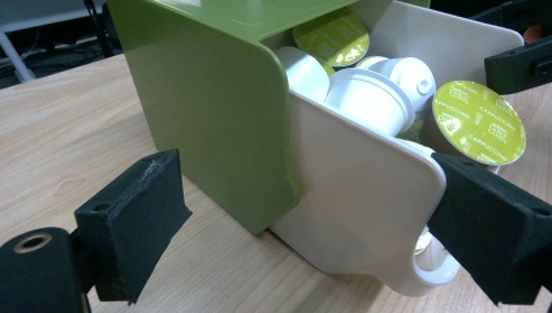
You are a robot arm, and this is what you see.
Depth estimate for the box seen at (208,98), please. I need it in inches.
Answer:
5.3 inches
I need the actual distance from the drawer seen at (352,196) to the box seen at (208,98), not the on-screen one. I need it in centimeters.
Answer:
8.2 centimeters
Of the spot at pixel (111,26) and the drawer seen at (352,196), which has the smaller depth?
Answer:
the drawer seen at (352,196)
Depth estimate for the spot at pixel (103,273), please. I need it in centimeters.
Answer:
6.2 centimeters
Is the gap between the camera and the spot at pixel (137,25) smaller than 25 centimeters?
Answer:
yes
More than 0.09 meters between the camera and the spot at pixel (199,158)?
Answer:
yes
